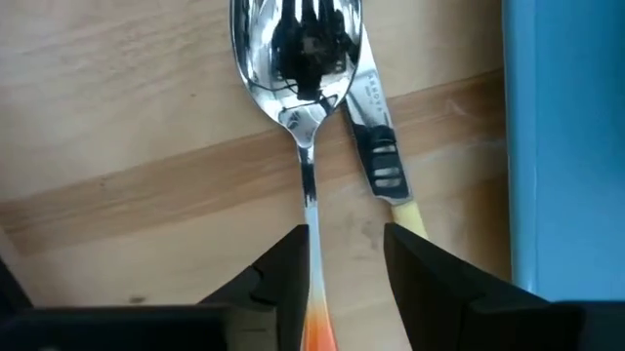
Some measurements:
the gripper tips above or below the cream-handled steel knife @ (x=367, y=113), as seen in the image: Below.
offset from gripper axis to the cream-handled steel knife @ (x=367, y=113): 10 millimeters to the right; 38 millimeters up.
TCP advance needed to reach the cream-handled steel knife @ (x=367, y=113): 25 millimeters.
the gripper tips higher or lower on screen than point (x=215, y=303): Higher.
